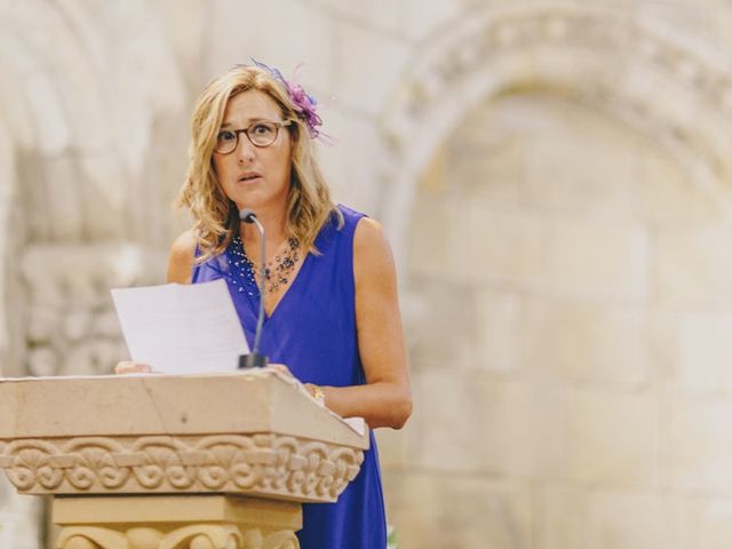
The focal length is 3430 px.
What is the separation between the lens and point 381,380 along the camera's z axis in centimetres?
478

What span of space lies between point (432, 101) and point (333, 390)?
24.2 feet

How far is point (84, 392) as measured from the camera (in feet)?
13.4

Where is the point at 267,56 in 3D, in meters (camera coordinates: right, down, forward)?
(-0.30, -0.66, 10.40)

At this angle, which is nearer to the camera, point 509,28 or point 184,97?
point 184,97

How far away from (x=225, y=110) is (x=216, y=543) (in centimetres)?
92

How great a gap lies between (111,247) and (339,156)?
1557 mm

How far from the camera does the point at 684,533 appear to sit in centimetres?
1303

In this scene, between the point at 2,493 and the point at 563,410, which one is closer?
the point at 2,493

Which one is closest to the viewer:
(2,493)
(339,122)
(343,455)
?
(343,455)

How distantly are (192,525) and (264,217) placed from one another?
0.90 metres

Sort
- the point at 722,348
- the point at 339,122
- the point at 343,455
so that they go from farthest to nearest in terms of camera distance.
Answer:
the point at 722,348 → the point at 339,122 → the point at 343,455

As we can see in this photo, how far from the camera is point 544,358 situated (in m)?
12.7

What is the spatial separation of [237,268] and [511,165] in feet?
25.9

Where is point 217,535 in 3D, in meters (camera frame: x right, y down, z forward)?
(-0.18, 0.31, 4.07)

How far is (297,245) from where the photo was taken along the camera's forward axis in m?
4.92

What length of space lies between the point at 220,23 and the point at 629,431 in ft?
11.4

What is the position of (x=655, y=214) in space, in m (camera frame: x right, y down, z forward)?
(1.12, -0.23, 13.30)

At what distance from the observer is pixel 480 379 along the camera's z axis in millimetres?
12320

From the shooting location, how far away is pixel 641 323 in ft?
42.9

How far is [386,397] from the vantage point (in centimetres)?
470

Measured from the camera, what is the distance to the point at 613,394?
508 inches

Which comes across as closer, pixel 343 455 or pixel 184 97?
pixel 343 455
